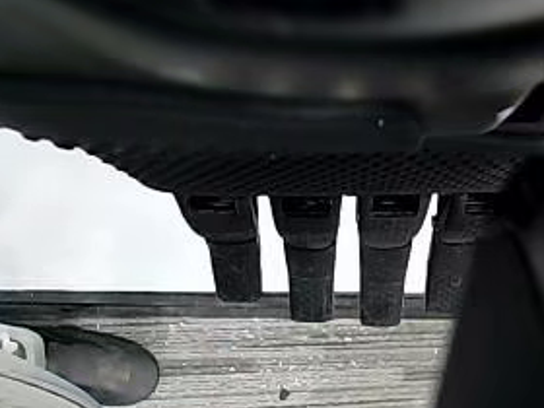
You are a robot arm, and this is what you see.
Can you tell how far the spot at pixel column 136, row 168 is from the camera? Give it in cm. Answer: 9.0
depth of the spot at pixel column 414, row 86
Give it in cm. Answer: 5.8
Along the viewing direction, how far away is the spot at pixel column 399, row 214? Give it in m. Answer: 0.103
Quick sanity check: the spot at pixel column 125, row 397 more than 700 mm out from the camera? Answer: No.
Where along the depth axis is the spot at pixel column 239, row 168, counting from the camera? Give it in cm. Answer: 8.8
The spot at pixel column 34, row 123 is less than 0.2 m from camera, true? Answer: Yes.
